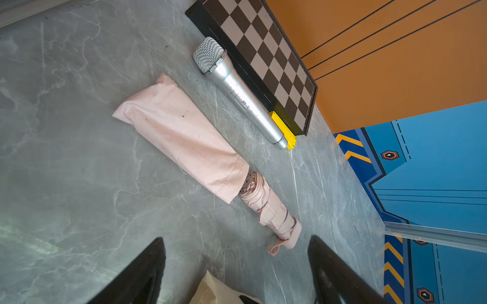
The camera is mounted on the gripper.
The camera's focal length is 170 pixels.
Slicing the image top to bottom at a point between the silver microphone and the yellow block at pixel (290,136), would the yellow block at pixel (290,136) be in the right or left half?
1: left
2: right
2
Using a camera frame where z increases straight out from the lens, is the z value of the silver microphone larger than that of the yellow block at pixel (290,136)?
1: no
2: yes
1
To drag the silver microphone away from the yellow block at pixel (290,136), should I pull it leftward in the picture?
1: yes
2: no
1
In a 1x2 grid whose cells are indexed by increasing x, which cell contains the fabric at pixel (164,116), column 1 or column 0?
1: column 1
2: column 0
2
